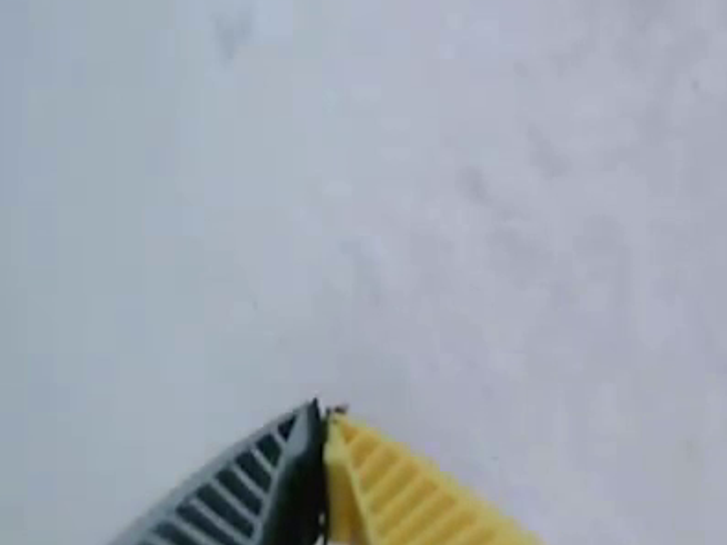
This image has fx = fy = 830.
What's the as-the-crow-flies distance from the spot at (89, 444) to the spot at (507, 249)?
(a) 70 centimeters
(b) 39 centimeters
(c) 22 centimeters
c

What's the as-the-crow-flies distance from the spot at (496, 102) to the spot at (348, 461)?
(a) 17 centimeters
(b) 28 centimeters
a

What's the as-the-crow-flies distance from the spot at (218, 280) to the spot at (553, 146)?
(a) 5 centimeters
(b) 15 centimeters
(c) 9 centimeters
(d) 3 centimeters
b

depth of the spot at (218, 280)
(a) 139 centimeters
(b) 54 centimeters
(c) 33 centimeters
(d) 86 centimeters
c

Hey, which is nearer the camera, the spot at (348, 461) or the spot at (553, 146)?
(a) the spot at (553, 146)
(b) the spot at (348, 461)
b

